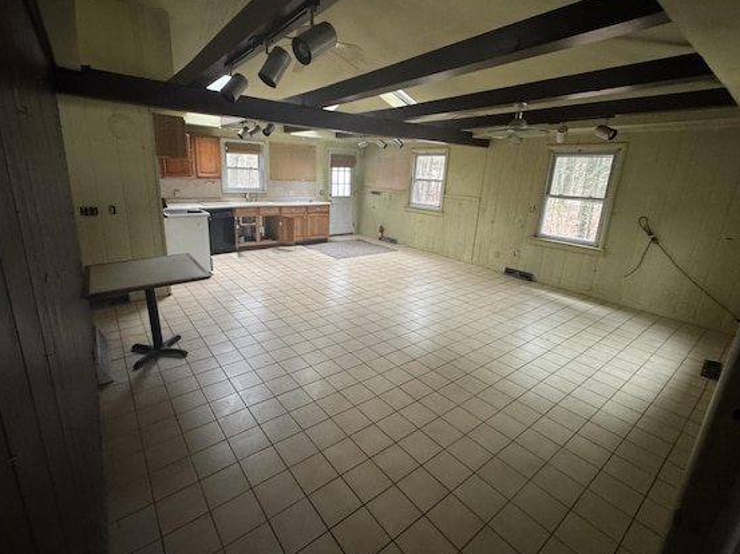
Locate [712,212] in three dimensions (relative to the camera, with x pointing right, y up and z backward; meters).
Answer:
(3.81, 0.74, -3.96)

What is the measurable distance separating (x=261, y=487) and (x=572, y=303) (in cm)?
447

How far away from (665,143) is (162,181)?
287 inches

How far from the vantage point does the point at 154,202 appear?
371 centimetres

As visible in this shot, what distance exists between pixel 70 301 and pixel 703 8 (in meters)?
2.93

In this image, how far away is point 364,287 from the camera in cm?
487

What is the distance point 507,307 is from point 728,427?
4.28 m

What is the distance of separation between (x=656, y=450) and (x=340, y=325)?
257cm

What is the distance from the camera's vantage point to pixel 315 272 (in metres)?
5.38

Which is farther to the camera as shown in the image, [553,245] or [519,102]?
[553,245]

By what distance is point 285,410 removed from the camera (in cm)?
234

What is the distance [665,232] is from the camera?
14.0 ft

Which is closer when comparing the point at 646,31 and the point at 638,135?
the point at 646,31

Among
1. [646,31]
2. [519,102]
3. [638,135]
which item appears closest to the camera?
[646,31]

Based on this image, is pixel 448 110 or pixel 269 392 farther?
pixel 448 110

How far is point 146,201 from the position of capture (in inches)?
144

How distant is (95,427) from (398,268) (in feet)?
15.2

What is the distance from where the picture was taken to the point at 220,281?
476 centimetres

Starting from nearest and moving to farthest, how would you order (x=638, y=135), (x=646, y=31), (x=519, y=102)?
(x=646, y=31) < (x=519, y=102) < (x=638, y=135)

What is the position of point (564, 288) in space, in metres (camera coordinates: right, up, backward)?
(2.89, -0.15, -5.28)

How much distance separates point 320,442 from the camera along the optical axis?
210 centimetres

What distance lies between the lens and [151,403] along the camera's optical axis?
231cm

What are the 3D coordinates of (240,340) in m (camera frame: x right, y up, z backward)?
(-1.24, -0.59, -3.21)
